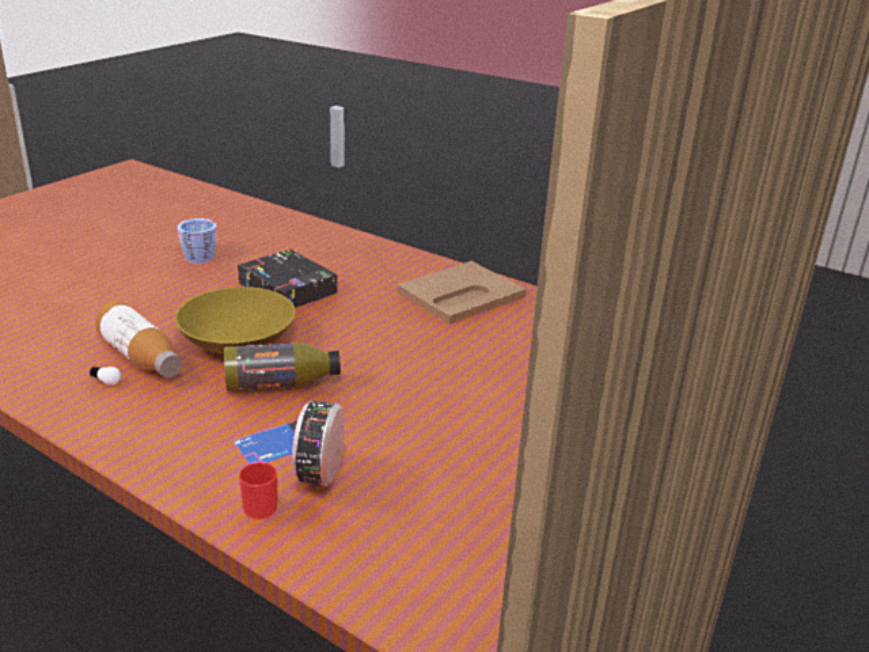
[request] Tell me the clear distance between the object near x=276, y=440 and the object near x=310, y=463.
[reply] 2.1 centimetres
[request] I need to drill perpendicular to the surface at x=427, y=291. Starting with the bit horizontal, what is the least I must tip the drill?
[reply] 90°
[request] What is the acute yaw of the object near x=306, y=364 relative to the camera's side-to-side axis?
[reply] 12°
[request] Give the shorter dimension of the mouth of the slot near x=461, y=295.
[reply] 3.3 centimetres
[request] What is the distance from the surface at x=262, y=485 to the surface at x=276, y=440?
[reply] 13.6 centimetres
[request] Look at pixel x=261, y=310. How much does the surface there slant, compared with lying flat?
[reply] 44°
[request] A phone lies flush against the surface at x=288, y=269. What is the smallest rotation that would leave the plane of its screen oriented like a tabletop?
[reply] 0°
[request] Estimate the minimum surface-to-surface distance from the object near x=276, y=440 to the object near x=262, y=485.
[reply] 5.1 centimetres
